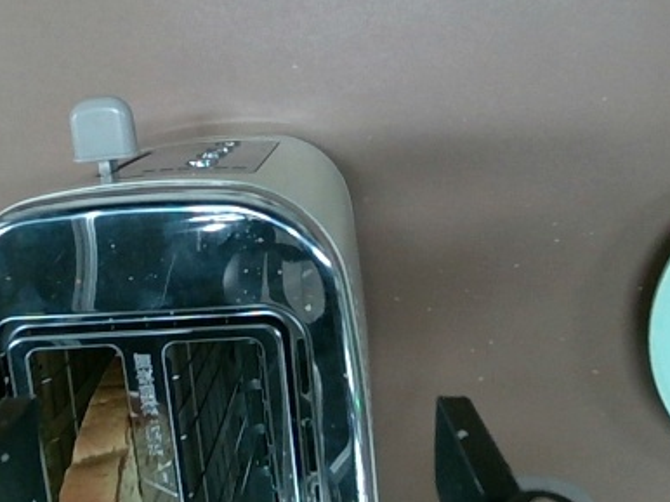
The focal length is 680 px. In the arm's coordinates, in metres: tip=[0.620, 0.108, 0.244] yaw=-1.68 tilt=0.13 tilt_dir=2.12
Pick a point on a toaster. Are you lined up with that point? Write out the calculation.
Toaster: at (197, 271)
Where the gripper would land: (273, 302)
Offset right in the picture ~ -0.026 m
Offset up in the picture ~ 0.010 m
Picture right, in the arm's axes = (cos(yaw), sin(yaw)) = (cos(-1.68), sin(-1.68)) = (-0.109, -0.994)
Picture up, in the arm's axes = (-sin(yaw), cos(yaw)) = (0.994, -0.109)
Move = offset right * picture right + offset up * picture up = -0.026 * (-0.109, -0.994) + 0.010 * (0.994, -0.109) = (0.013, 0.025) m
New position = tip + move = (0.620, 0.108) + (0.013, 0.025) = (0.633, 0.133) m
Distance to move = sqrt(0.013**2 + 0.025**2) = 0.028 m
Lined up (within 0.02 m)? 0.028 >= 0.02, so no
